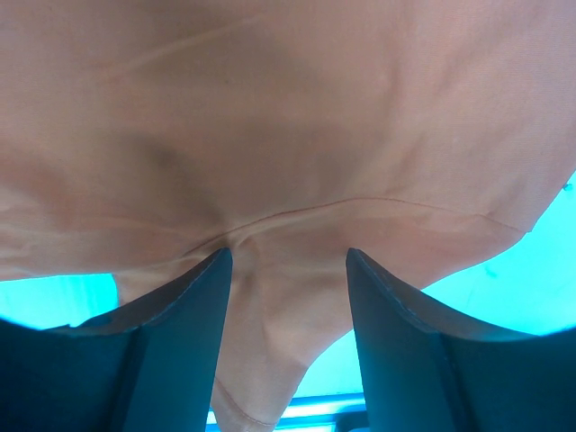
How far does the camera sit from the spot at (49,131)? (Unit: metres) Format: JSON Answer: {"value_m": 0.128}
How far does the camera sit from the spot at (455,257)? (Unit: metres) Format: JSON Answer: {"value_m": 0.172}
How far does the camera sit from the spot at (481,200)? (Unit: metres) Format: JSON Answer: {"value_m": 0.166}
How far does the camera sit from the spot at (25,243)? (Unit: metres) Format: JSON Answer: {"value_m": 0.142}
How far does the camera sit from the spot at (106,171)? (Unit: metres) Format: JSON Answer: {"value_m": 0.138}
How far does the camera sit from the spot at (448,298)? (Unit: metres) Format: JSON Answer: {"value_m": 0.188}
